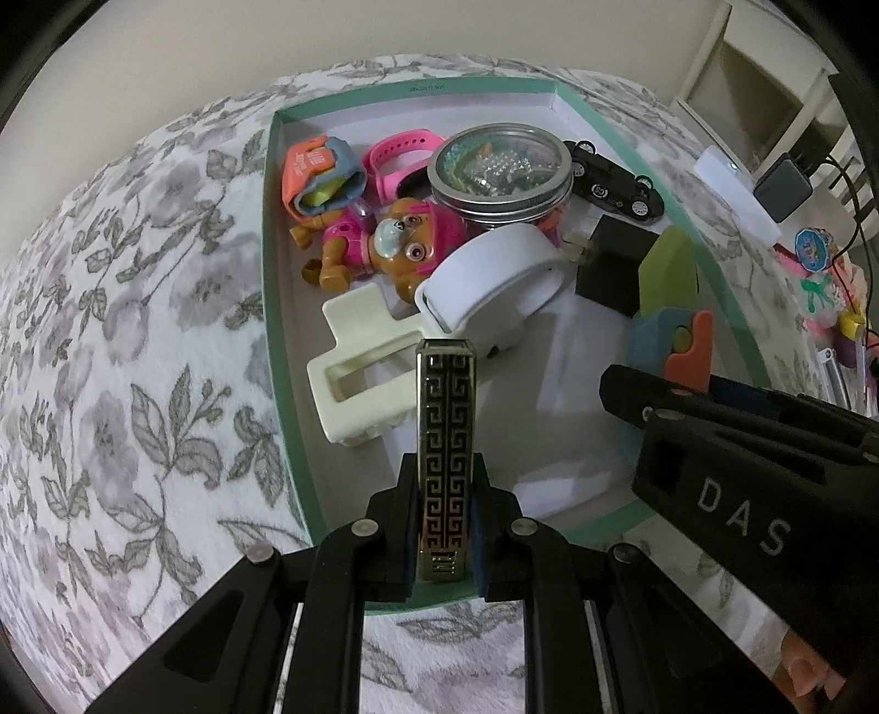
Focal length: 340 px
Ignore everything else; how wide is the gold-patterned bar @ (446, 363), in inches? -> I'd say 0.6 in.
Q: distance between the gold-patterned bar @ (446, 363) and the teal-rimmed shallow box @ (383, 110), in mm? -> Close to 227 mm.
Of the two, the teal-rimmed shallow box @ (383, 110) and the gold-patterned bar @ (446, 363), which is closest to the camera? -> The closer one is the gold-patterned bar.
